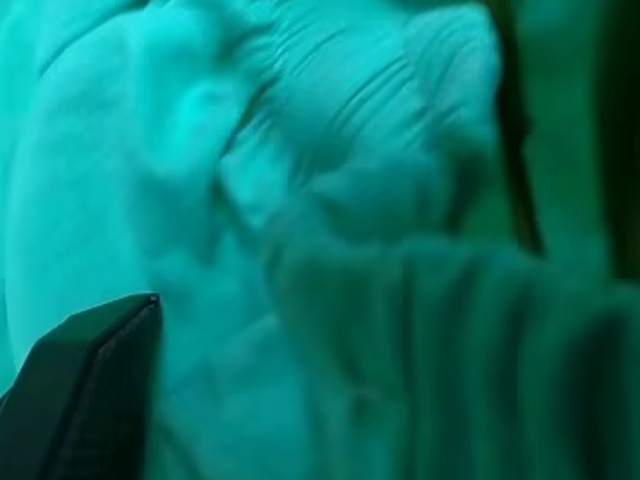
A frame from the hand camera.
distance camera the spot at pixel (80, 121)
A rough figure will do. Answer in a sentence.
The camera is 105 millimetres from the spot at pixel (80, 121).

distance camera the spot at pixel (193, 177)
A rough figure will do. Answer in a sentence.
The camera is 107 millimetres from the spot at pixel (193, 177).

distance camera the spot at pixel (234, 171)
A rough figure will do. Answer in a sentence.
The camera is 108 millimetres from the spot at pixel (234, 171).

distance camera the spot at pixel (97, 459)
A rough figure will do. Answer in a sentence.
The camera is 74 millimetres from the spot at pixel (97, 459).

distance camera the spot at pixel (24, 151)
A rough figure will do. Answer in a sentence.
The camera is 106 millimetres from the spot at pixel (24, 151).

distance camera the spot at pixel (356, 126)
A rough figure will do. Answer in a sentence.
The camera is 107 millimetres from the spot at pixel (356, 126).

Can you tell how far the spot at pixel (71, 35) is from the camera? A rough figure will do. Tell me briefly.
About 111 millimetres from the camera.

